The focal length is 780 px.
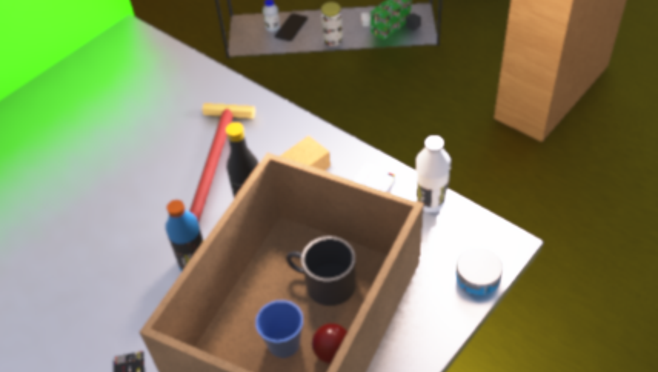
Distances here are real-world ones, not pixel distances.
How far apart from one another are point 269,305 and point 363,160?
427 mm

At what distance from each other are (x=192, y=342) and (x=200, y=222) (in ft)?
0.903

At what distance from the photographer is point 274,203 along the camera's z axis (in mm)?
1472

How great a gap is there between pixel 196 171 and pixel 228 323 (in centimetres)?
37.6

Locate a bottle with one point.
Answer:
(182,232)

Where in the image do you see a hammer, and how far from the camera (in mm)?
(216, 148), 1615 mm

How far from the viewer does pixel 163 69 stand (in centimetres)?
182.2

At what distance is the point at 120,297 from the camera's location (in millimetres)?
1422

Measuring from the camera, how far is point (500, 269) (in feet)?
4.493

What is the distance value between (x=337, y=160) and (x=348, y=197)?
0.250 metres

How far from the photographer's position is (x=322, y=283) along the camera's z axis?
132.7 cm

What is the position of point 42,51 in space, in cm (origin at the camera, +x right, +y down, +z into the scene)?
(-66.3, -31.1, 181.5)

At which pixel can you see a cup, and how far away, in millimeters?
[280, 326], 1343 millimeters

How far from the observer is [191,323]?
1303mm

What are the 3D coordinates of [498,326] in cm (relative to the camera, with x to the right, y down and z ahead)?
(45.5, 37.7, 208.4)

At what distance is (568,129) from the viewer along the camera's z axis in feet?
8.308

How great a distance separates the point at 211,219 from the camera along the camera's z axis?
1.527 m

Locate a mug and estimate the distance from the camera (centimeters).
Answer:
(328, 265), 143.2 centimeters
